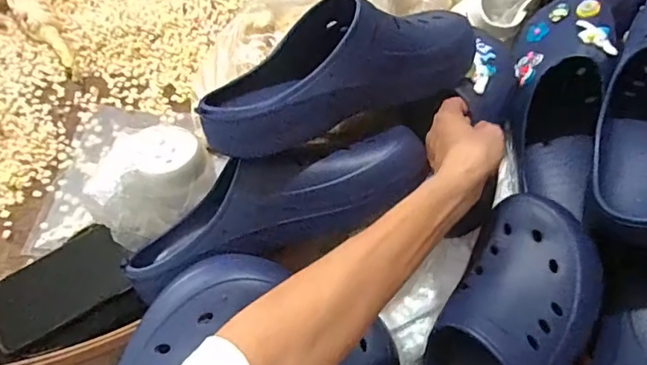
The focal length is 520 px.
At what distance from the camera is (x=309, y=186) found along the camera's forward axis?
0.452 m

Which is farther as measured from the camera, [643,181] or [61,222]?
[61,222]

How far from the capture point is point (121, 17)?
2.716 feet

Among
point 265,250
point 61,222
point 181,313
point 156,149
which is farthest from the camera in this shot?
point 61,222

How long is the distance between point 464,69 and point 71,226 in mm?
486

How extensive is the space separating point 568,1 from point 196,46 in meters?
0.526

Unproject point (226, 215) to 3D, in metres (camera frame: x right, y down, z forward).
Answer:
(-0.083, 0.029, 0.451)

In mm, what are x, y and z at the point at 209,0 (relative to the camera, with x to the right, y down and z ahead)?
(-180, -288, 842)

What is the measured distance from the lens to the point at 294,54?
1.616 feet

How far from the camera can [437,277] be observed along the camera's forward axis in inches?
21.78

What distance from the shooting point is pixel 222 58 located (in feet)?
1.949

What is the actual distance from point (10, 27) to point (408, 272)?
76.3cm

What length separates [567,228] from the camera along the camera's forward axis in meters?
0.455

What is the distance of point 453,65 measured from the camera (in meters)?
0.497

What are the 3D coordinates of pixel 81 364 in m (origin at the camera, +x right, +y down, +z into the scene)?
(-0.210, 0.159, 0.458)

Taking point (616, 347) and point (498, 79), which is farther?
point (498, 79)

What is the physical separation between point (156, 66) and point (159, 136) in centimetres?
30.3

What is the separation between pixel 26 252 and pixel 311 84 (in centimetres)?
40.3

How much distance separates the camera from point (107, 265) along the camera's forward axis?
1.822 ft

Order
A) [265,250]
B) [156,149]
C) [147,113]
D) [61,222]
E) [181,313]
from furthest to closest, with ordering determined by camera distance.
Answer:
[147,113]
[61,222]
[156,149]
[265,250]
[181,313]

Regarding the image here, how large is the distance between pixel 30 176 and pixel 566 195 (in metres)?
0.633

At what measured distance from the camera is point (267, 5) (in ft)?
1.997

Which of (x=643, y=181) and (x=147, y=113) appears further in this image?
(x=147, y=113)
